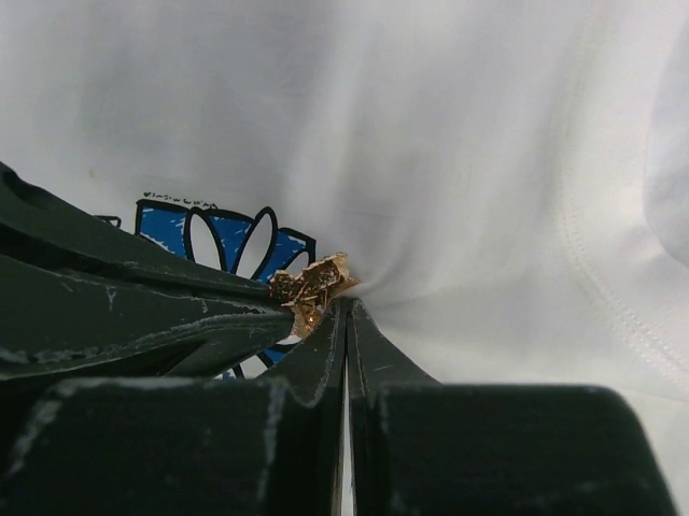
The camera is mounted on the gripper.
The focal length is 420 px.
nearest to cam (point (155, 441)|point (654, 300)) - Point (155, 441)
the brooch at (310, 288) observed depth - 5.4 in
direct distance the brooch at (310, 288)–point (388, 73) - 2.9 in
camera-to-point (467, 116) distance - 5.4 in
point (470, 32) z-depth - 5.2 in
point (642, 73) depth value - 5.2 in
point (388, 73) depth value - 5.4 in
